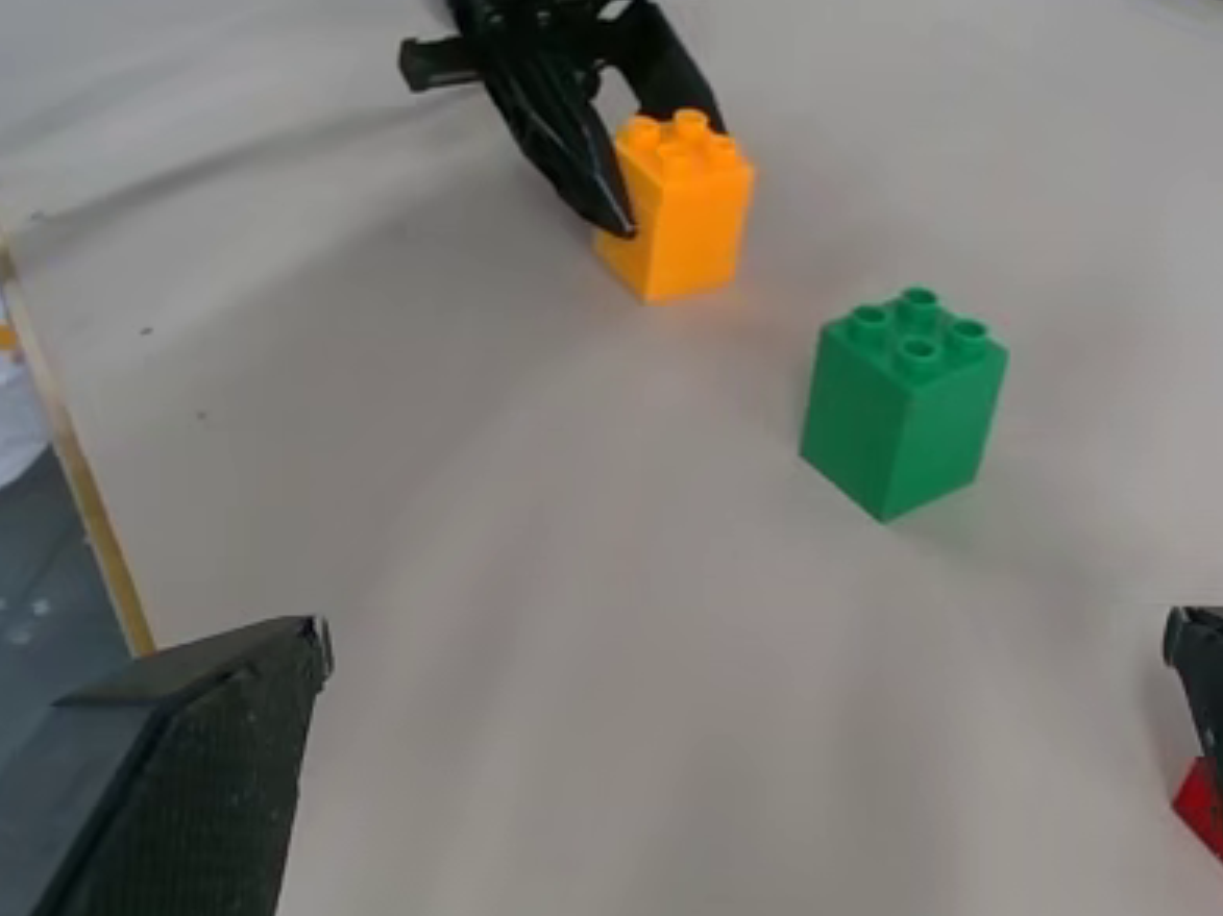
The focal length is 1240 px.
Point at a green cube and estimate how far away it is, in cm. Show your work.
Position in the image: (908, 401)
Opposite edges: (869, 511), (929, 291)
Size in pixels = √((929 - 869)² + (511 - 291)²) = 228 px
Physical size ≈ 5.3 cm
Depth = focal length × physical size / size in pixels = 1240 × 5.3 / 228 = 28.8 cm
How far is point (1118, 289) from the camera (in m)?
0.381
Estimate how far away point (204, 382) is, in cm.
31.1
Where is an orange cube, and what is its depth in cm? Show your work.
Position in the image: (674, 198)
Opposite edges: (657, 301), (695, 111)
Size in pixels = √((695 - 657)² + (301 - 111)²) = 194 px
Physical size ≈ 5.3 cm
Depth = focal length × physical size / size in pixels = 1240 × 5.3 / 194 = 33.9 cm
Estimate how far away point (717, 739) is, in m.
0.241
